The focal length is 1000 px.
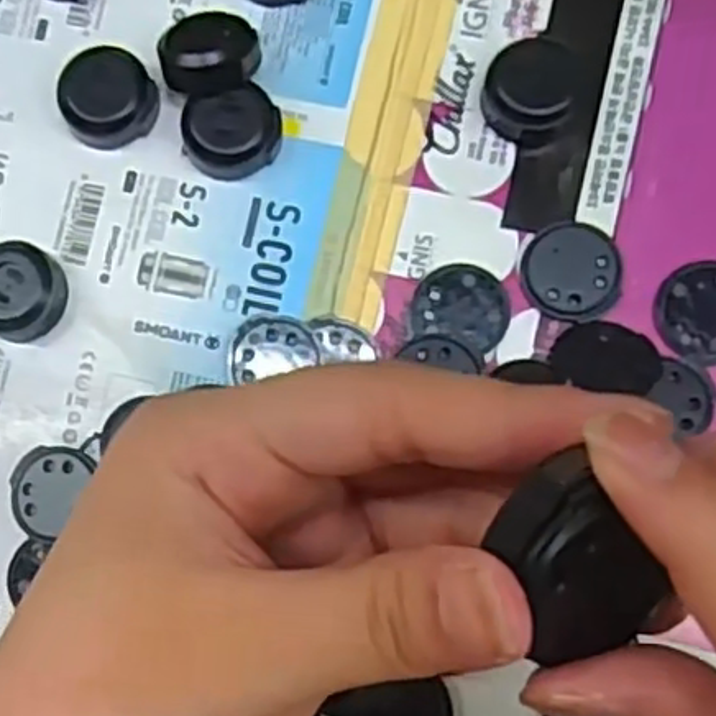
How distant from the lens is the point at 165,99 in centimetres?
32.2

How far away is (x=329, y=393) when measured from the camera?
151 millimetres

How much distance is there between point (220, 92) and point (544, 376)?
0.131 meters

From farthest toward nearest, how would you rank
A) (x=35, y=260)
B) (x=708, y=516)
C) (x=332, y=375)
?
(x=35, y=260)
(x=332, y=375)
(x=708, y=516)

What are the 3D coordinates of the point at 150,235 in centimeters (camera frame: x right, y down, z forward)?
(-6.6, -3.9, 31.8)

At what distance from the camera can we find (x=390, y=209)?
1.051 ft

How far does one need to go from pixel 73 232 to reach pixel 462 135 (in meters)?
0.126

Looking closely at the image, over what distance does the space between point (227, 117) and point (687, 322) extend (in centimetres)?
15.2

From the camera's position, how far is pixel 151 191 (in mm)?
321

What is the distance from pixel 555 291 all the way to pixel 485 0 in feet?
0.315

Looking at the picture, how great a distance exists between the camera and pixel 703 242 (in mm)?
318

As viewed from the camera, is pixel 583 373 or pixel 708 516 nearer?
pixel 708 516

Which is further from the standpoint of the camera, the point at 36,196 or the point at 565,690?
the point at 36,196

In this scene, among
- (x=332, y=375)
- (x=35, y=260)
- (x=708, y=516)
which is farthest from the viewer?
(x=35, y=260)

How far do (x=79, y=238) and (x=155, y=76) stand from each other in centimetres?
5.6

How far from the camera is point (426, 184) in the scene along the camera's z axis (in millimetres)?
322

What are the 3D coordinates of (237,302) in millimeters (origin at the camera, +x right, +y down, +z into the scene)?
(-38, -17, 314)

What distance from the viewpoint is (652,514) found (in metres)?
0.127

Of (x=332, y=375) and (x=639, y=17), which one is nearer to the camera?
(x=332, y=375)

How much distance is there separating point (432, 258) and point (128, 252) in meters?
0.095

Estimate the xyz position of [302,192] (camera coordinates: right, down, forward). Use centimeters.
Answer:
(-1.8, -5.2, 32.2)

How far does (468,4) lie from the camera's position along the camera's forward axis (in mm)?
332

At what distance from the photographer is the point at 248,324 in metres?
0.308
